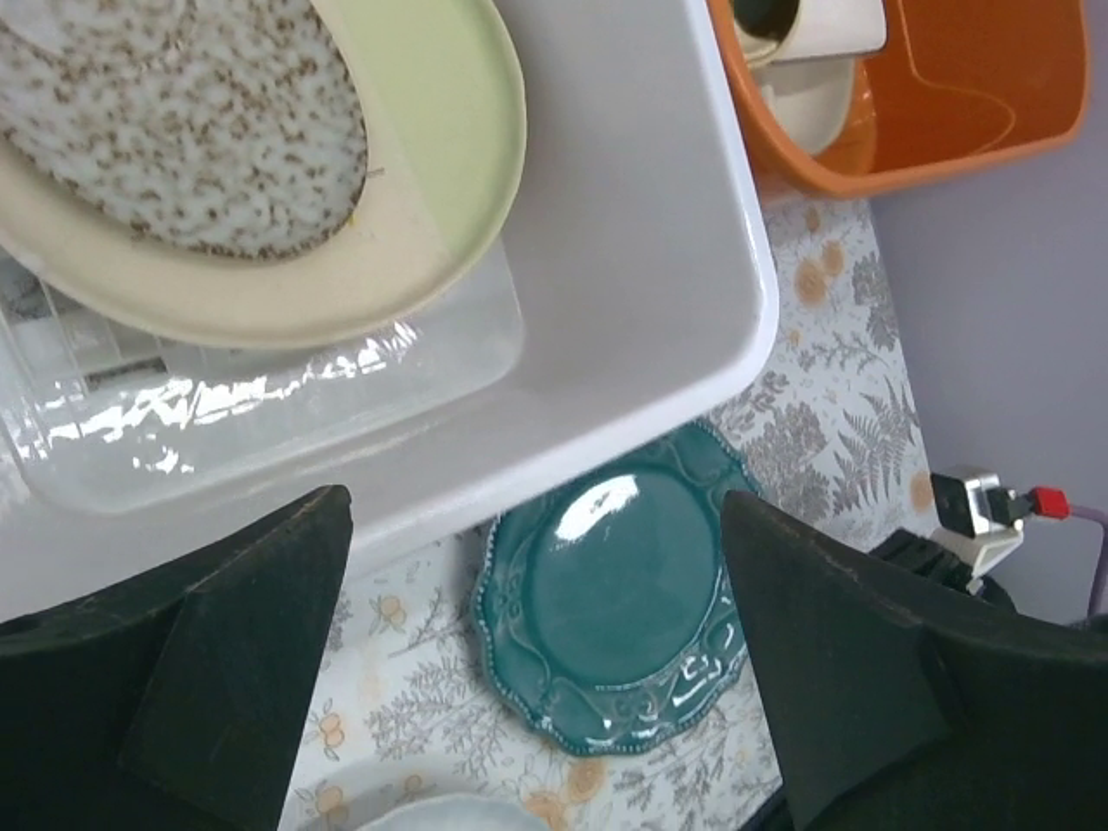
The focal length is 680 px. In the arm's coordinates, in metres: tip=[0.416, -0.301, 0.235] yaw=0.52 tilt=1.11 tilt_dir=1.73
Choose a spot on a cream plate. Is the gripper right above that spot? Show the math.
Cream plate: at (433, 64)
Going straight down, the gripper lands at: (449, 503)
Offset right in the image ≈ 0.026 m (measured in the arm's xy plane; from this camera angle, the point appears left of the landing spot)
Offset up in the image ≈ 0.178 m
Image right, in the arm's axes = (cos(yaw), sin(yaw)) = (cos(0.52), sin(0.52)) = (0.868, 0.497)
Image up, in the arm's axes = (-sin(yaw), cos(yaw)) = (-0.497, 0.868)
Move = offset right · image right + offset up · image up = 0.026 · (0.868, 0.497) + 0.178 · (-0.497, 0.868) = (-0.066, 0.167) m
Target = tip + move = (0.416, -0.301) + (-0.066, 0.167) = (0.350, -0.134) m
Length of the move = √((-0.066)² + 0.167²) = 0.180 m
Lined up (within 0.02 m)? 0.180 ≥ 0.02, so no
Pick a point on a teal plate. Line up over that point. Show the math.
Teal plate: at (613, 641)
Going straight down, the gripper lands at: (449, 503)
Offset right in the image ≈ 0.195 m
Offset up in the image ≈ -0.084 m
Image right, in the arm's axes = (cos(yaw), sin(yaw)) = (cos(0.52), sin(0.52)) = (0.868, 0.497)
Image up, in the arm's axes = (-sin(yaw), cos(yaw)) = (-0.497, 0.868)
Move = offset right · image right + offset up · image up = 0.195 · (0.868, 0.497) + (-0.084) · (-0.497, 0.868) = (0.211, 0.024) m
Target = tip + move = (0.416, -0.301) + (0.211, 0.024) = (0.627, -0.277) m
Length of the move = √(0.211² + 0.024²) = 0.212 m
Lined up to begin with (within 0.02 m)? 0.212 ≥ 0.02, so no
